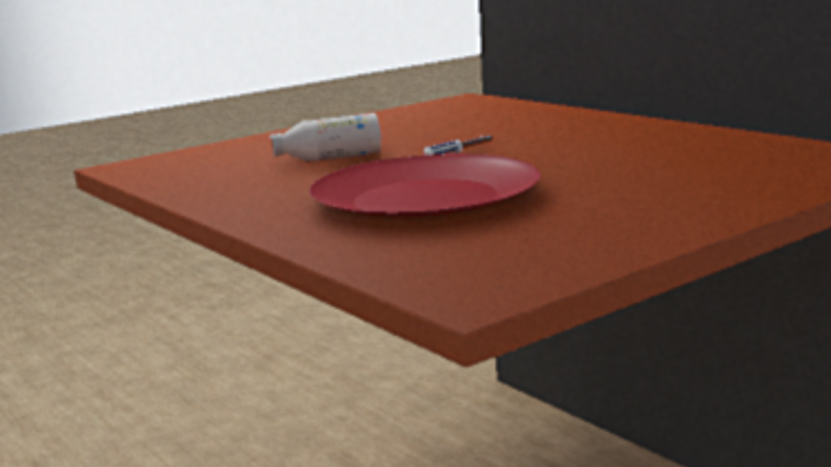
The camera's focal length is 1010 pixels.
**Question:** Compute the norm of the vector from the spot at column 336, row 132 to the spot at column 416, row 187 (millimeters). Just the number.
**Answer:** 222

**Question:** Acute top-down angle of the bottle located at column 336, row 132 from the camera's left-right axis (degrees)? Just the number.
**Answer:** 15

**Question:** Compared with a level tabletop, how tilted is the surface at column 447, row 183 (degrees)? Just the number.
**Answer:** 2

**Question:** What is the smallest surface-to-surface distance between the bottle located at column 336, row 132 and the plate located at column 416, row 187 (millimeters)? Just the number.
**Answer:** 121

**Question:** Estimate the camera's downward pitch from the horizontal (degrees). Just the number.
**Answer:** 17

